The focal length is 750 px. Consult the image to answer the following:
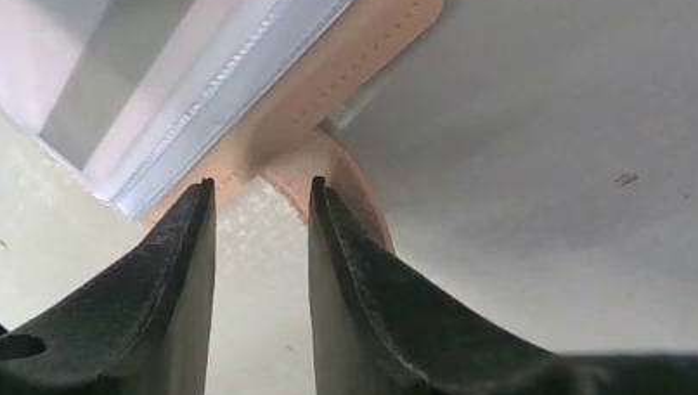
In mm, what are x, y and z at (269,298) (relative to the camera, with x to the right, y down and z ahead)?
(-20, 25, 191)

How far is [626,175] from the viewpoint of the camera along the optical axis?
12.8cm

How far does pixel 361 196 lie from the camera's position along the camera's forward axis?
14.7 centimetres

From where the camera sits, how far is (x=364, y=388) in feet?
0.240

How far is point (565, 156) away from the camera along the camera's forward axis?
0.426ft

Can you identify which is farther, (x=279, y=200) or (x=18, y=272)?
(x=18, y=272)

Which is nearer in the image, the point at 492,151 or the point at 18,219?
the point at 492,151

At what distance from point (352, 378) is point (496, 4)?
62mm

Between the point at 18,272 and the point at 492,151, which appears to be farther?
the point at 18,272

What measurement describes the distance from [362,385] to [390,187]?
7.8 centimetres

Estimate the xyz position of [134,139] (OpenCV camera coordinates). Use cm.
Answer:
(-4.5, -1.2, 15.3)

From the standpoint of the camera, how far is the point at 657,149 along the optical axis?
0.402 feet

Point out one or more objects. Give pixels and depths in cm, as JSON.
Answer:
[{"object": "card holder", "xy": [394, 2], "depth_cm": 11.6}]

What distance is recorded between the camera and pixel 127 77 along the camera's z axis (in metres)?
0.141

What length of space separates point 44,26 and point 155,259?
6.6cm

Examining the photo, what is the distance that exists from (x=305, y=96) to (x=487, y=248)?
0.048 metres

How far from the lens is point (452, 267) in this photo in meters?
0.158

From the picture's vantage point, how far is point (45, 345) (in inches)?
2.81
